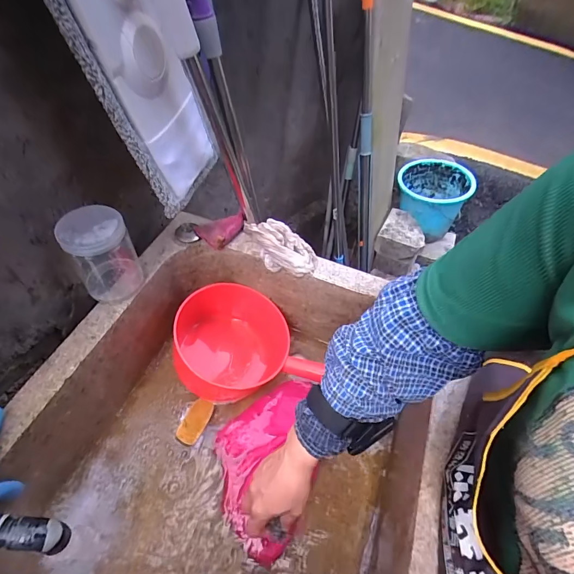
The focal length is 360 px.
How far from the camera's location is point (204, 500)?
55.5 centimetres

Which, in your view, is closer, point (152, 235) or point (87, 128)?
point (87, 128)

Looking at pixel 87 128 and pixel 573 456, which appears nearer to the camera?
pixel 573 456

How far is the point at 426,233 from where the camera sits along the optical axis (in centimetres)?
166.4

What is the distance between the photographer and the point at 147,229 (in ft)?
2.189

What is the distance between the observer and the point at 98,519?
524 millimetres

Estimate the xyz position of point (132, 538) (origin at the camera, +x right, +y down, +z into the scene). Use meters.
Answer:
(-0.222, 0.360, 0.519)

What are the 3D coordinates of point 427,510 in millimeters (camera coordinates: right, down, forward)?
(158, 250, 407)

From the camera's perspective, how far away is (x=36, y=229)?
45.3cm

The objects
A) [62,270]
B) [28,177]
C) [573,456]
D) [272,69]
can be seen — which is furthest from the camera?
[272,69]

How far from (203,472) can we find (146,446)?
4.06 inches

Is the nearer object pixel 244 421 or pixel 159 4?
pixel 159 4

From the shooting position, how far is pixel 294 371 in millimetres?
635

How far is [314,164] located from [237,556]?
116.3 cm

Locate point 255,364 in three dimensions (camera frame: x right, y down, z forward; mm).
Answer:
(-73, 180, 847)

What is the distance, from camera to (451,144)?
7.534 feet

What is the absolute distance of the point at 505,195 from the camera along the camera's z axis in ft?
6.382

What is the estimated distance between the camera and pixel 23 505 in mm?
466

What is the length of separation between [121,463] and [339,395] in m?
0.396

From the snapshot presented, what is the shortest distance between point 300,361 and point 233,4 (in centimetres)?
64.8

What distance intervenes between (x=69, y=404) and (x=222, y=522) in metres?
0.279

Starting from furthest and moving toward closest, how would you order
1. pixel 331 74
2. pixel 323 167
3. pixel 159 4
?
pixel 323 167 > pixel 331 74 > pixel 159 4

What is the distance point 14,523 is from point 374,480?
0.488 metres
